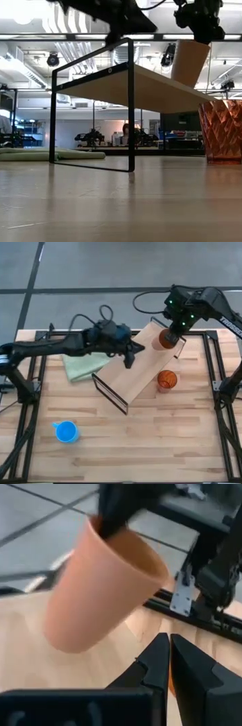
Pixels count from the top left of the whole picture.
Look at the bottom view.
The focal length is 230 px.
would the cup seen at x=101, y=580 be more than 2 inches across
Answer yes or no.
Yes
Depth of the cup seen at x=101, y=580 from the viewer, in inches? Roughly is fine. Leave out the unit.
7
